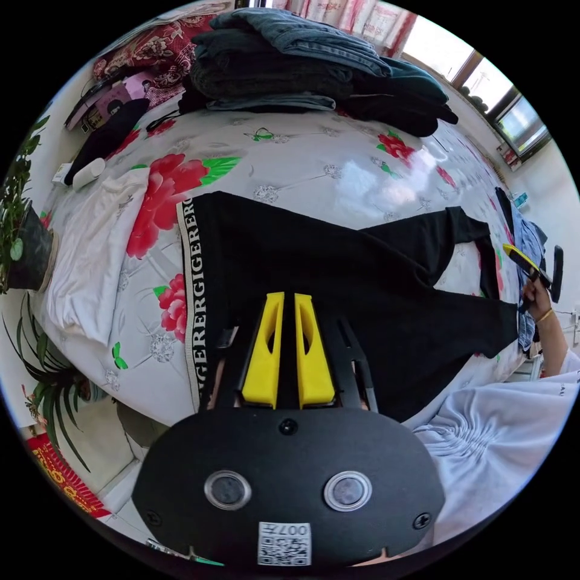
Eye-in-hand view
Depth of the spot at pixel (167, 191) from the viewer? 21.1 cm
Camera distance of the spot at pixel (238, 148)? 24.0 cm
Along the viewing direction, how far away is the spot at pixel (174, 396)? 16.7 cm
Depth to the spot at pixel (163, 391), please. 16.5 cm
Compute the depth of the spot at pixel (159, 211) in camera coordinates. 20.5 cm
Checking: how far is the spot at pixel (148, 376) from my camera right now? 16.5 cm
